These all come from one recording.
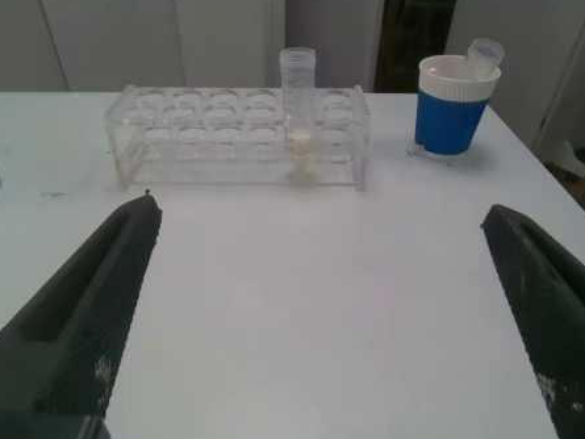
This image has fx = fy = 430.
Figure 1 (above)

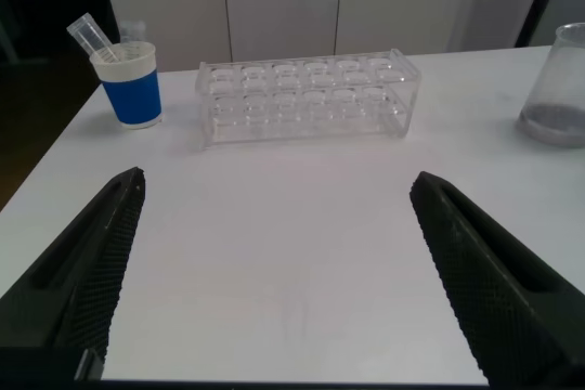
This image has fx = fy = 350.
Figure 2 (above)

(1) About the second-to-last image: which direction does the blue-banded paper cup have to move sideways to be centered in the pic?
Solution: left
